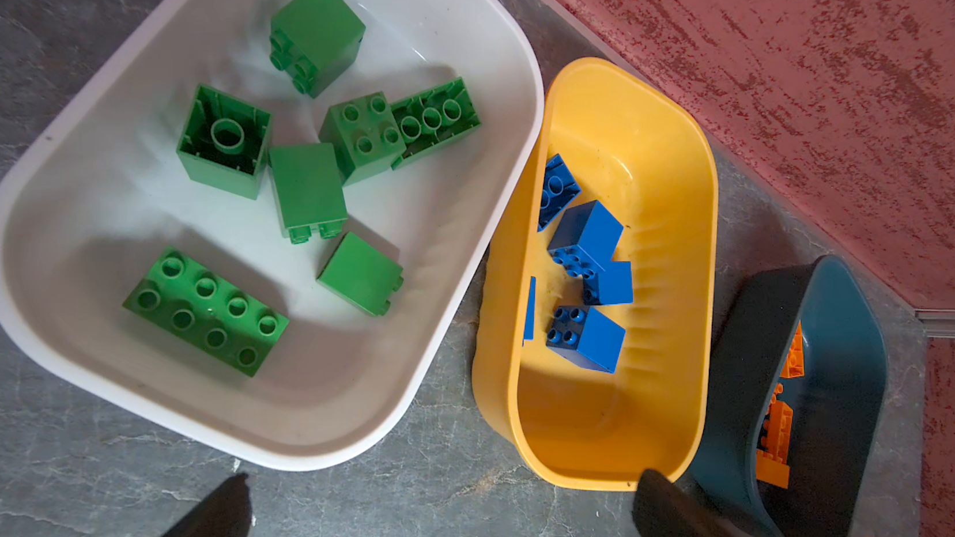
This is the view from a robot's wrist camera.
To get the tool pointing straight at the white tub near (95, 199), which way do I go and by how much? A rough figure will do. Roughly 6 inches to the left and 2 inches up.
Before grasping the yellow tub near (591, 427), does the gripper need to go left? No
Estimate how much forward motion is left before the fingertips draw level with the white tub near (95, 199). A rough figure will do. Close to 4 inches.
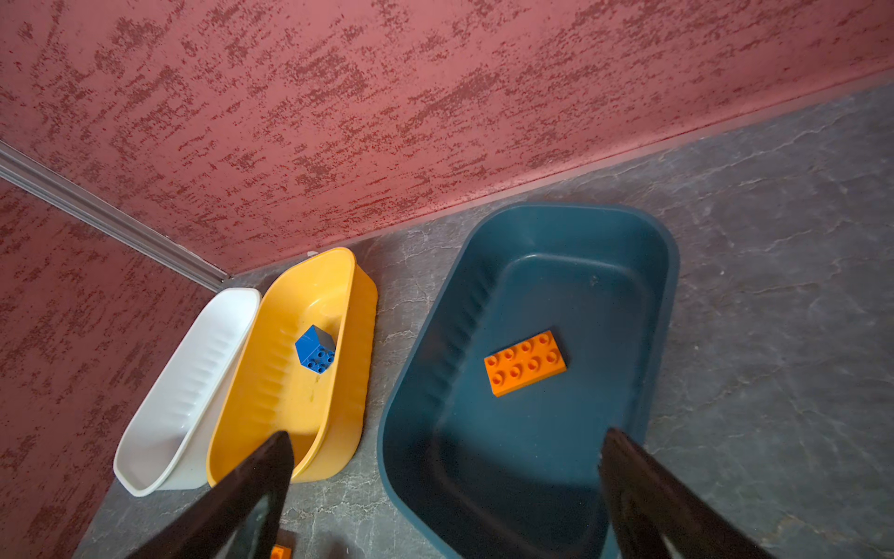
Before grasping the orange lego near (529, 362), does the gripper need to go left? No
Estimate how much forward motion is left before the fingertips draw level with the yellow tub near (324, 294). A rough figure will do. Close to 13 inches.
